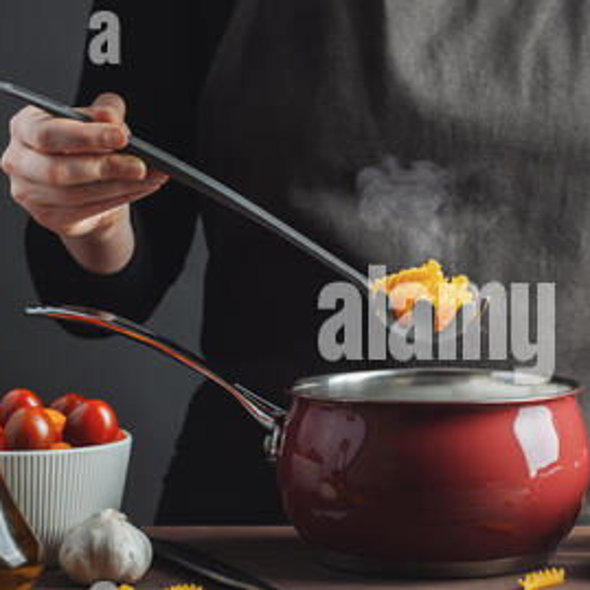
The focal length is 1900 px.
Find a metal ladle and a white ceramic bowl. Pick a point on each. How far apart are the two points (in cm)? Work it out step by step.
Metal ladle: at (259, 218), depth ≈ 123.1 cm
White ceramic bowl: at (64, 488), depth ≈ 118.4 cm
Difference in the image plane ≈ 20.8 cm
Depth difference = 123.1 − 118.4 = 4.7 cm
Straight-line distance = √(difference in the image plane² + depth difference²) = √(20.8² + 4.7²) = 21.3 cm
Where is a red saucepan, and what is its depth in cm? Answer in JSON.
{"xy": [417, 461], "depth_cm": 113.0}
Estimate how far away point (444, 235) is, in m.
1.543
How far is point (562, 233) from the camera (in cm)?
155.4
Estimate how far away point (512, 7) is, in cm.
157.2
